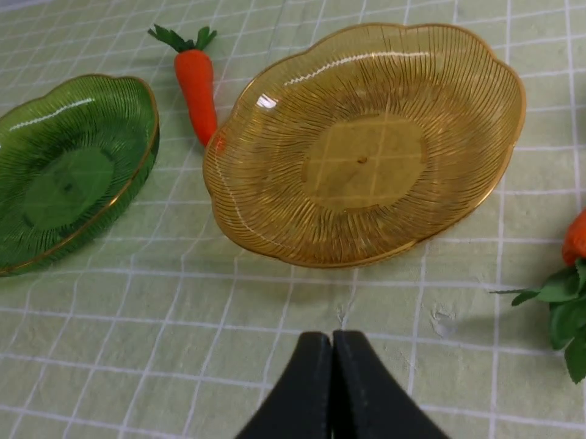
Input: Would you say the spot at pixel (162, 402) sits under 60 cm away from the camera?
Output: yes
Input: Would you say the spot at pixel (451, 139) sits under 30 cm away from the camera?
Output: no
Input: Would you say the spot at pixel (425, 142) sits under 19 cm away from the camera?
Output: no
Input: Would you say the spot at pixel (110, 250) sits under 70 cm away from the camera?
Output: yes
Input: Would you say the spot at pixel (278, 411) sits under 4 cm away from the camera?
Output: no
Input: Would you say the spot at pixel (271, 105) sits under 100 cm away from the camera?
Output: yes
